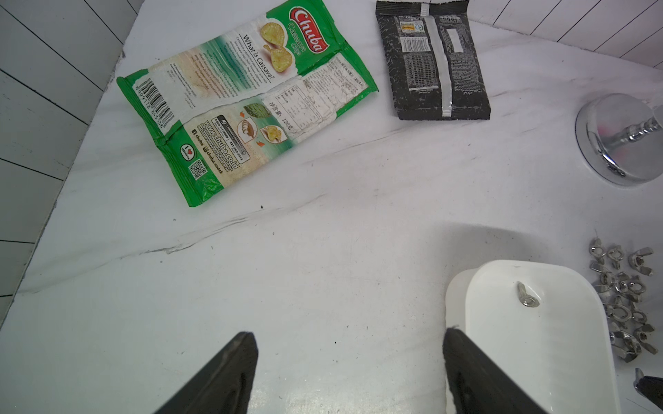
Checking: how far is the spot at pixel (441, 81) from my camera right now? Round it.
about 34 cm
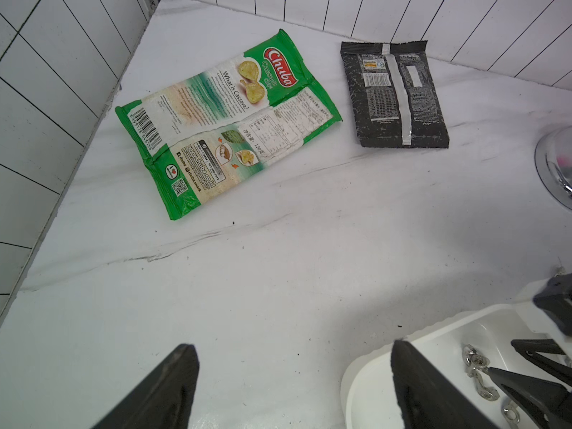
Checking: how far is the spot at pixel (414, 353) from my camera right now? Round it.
about 8 cm
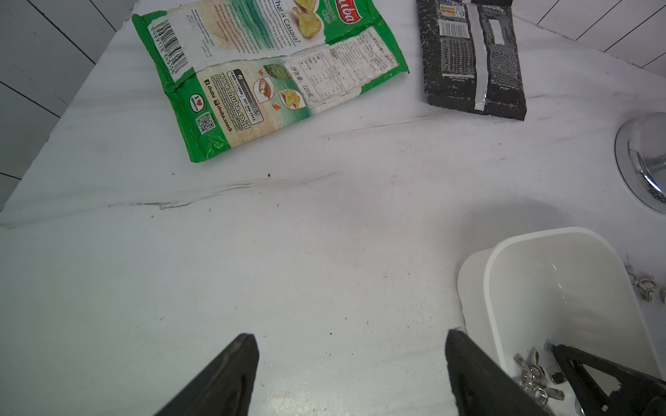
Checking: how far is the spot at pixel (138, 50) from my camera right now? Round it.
about 27 cm
